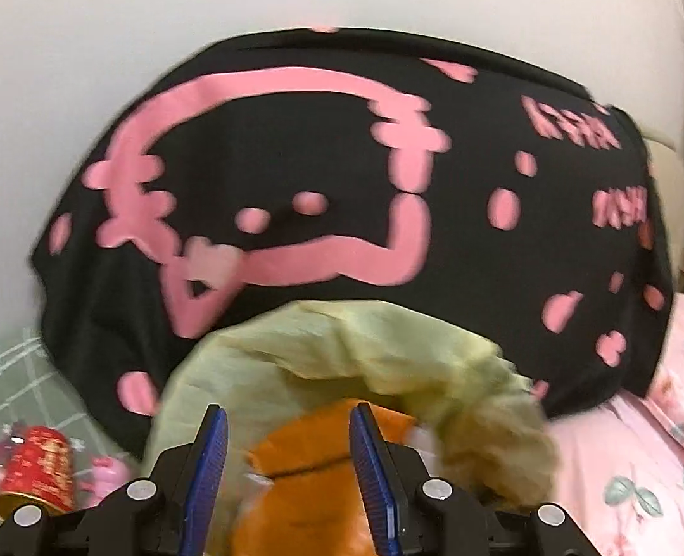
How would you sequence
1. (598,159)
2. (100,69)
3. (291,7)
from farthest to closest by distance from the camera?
(598,159) > (291,7) > (100,69)

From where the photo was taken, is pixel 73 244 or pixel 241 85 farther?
pixel 241 85

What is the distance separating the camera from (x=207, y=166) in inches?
11.60

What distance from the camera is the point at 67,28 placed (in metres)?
0.240

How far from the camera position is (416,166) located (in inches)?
12.90

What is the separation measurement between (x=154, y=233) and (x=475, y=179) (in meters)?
0.302

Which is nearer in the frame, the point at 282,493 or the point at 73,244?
the point at 282,493

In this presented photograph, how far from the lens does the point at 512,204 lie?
0.394m

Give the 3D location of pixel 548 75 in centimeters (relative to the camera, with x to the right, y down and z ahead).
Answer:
(35.0, -33.8, 52.0)

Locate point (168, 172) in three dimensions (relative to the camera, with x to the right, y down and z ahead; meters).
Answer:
(-0.142, -0.092, 0.300)

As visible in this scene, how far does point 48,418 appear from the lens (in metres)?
0.279

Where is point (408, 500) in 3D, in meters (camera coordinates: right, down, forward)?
(0.016, 0.046, 0.073)

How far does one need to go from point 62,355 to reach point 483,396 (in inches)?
12.61

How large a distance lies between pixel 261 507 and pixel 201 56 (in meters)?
0.381

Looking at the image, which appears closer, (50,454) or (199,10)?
(50,454)

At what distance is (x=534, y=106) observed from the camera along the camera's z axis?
450 millimetres

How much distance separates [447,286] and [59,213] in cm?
36.3

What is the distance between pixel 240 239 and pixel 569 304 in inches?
18.90

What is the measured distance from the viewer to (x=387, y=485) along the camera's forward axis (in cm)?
7.7

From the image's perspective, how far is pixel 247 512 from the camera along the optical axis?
8.80 inches

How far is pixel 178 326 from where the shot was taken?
0.306 m

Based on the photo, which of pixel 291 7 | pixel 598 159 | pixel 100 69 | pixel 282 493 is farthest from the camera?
pixel 598 159

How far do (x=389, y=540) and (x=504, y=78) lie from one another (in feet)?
1.795
